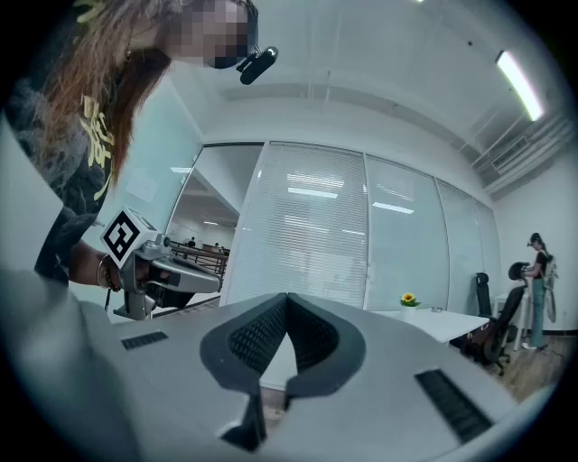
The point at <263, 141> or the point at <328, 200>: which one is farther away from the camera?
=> The point at <263, 141>.
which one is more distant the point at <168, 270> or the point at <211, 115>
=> The point at <211, 115>.
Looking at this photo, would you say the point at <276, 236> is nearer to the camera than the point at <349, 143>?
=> Yes.
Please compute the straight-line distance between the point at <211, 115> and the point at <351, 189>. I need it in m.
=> 2.27m.
